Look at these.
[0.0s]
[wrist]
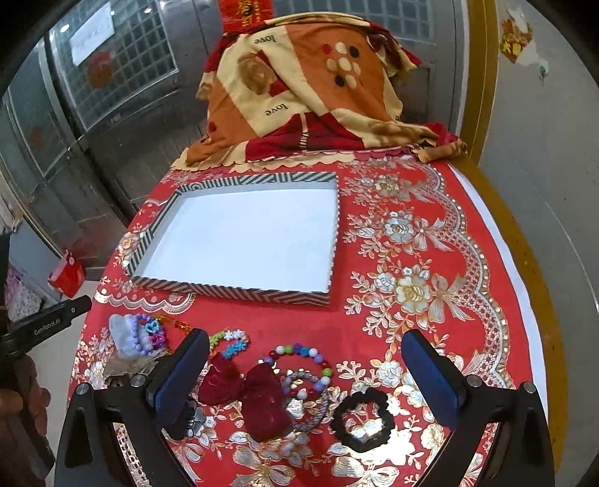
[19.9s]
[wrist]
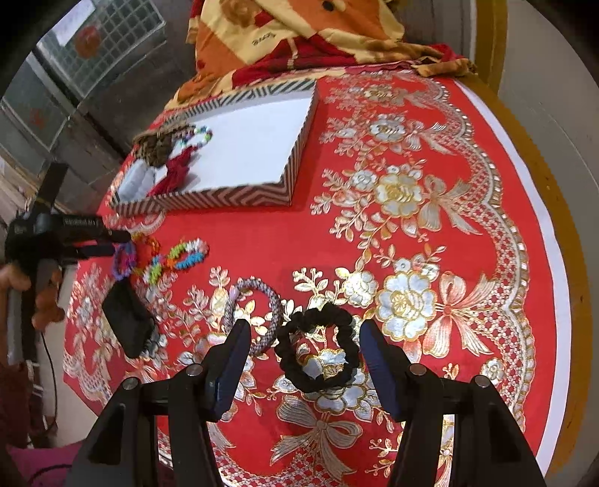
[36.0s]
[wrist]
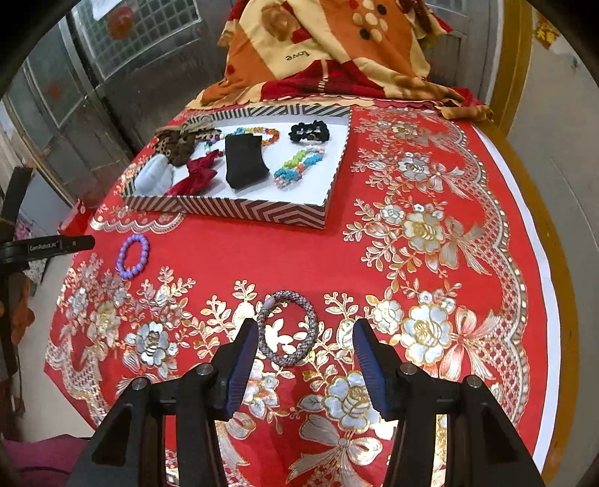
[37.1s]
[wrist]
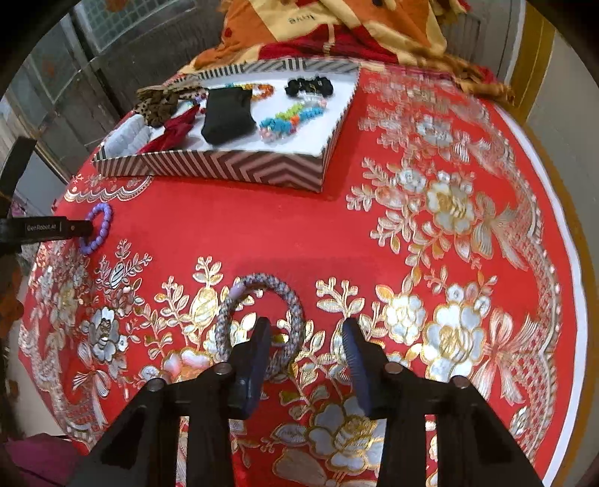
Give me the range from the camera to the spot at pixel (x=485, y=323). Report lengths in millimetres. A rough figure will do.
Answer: 115
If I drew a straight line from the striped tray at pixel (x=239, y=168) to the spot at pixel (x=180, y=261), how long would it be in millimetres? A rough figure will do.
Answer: 82
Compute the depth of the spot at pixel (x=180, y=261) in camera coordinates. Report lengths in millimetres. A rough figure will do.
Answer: 155
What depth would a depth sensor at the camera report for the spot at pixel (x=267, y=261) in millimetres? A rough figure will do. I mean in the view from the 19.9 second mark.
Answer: 207
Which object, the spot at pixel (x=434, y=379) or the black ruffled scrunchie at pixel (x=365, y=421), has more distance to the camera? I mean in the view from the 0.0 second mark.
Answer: black ruffled scrunchie at pixel (x=365, y=421)
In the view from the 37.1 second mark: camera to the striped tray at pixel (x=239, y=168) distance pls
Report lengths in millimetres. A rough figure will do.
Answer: 159
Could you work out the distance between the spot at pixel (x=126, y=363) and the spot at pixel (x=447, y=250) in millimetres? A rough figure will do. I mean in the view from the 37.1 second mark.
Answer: 251
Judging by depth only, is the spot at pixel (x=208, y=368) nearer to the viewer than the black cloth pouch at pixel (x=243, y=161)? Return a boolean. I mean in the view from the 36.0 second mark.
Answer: true
